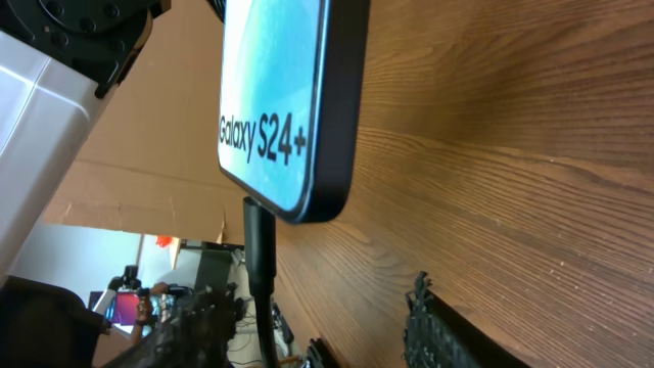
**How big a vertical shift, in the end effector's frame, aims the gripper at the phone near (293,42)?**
Around 69 mm up, I think.

